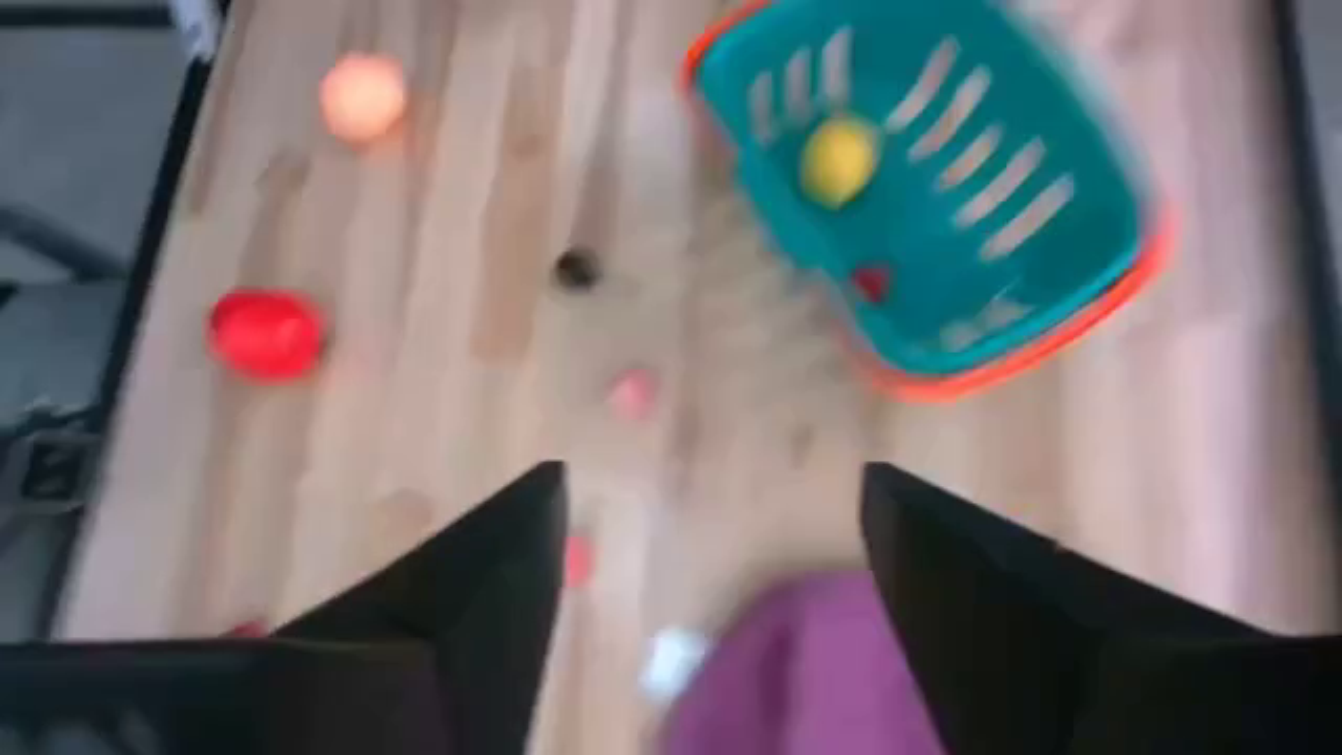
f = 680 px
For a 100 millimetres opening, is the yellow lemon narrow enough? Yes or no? yes
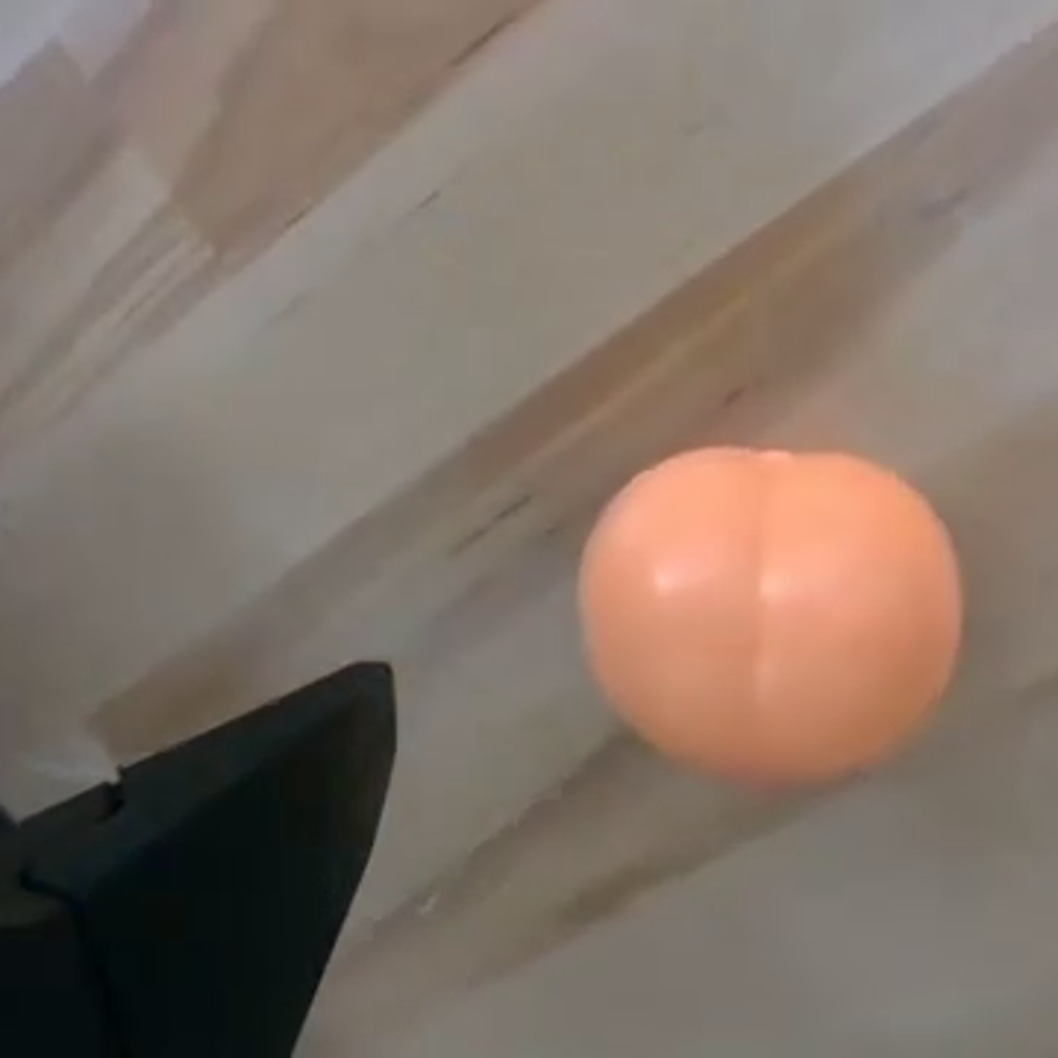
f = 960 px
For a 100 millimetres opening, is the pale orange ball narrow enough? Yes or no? yes
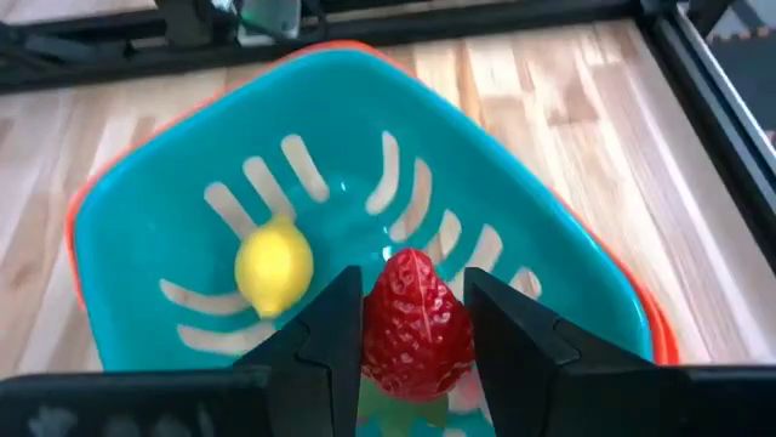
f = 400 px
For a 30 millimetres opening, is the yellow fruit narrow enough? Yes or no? no
